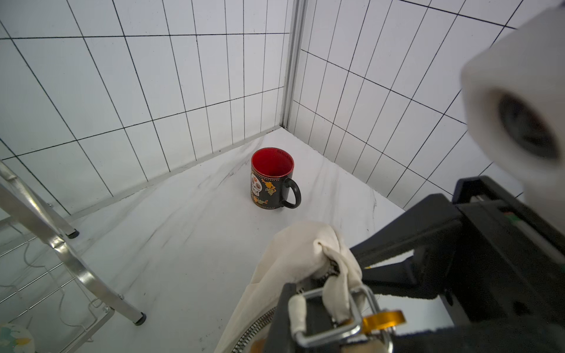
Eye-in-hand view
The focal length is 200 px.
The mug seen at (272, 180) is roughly 9.1 centimetres across.
